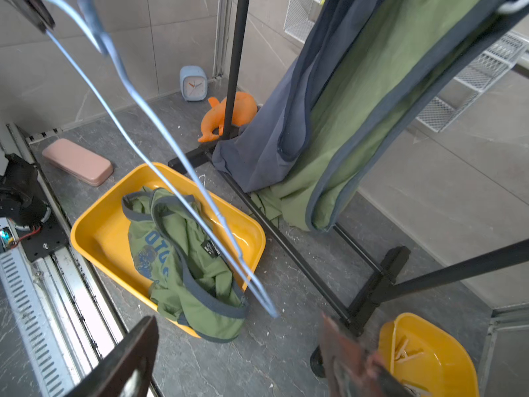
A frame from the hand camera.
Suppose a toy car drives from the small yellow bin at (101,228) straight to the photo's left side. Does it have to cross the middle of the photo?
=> No
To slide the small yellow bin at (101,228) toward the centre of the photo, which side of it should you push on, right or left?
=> Left
